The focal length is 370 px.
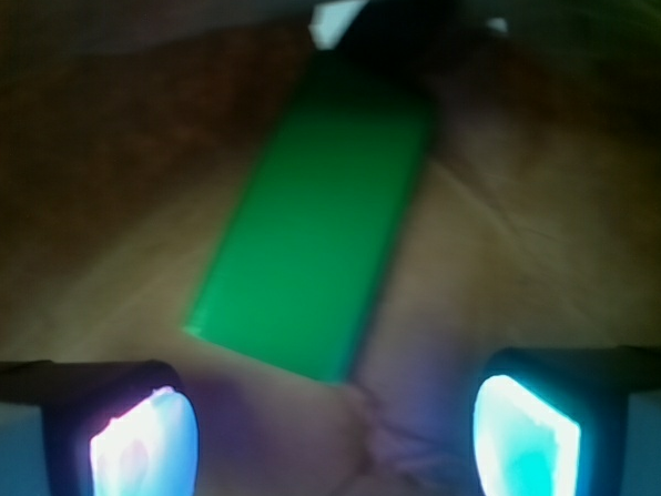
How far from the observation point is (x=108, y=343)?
3.13 inches

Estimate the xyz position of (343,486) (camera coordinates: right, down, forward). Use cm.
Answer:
(0.3, 4.9, 7.2)

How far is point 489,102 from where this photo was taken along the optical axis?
0.078 m

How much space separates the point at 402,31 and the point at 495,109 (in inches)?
1.01

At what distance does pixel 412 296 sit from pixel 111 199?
2.86 inches

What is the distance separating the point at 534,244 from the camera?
83mm

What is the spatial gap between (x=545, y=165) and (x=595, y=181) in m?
0.011

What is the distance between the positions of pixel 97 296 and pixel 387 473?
7.6 centimetres

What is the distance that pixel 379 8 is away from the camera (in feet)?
0.251

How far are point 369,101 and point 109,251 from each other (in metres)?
0.069

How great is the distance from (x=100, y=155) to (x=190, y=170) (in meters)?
0.020

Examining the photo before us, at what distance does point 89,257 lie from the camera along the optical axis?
8.2 cm

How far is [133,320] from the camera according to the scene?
3.19 inches

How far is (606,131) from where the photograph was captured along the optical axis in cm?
7.3

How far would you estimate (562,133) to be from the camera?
7.6cm

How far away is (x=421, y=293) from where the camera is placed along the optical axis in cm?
8.1

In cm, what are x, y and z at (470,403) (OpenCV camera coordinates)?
(3.0, 3.3, 7.6)

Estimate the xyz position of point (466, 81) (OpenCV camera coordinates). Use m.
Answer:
(0.029, -0.035, 0.077)
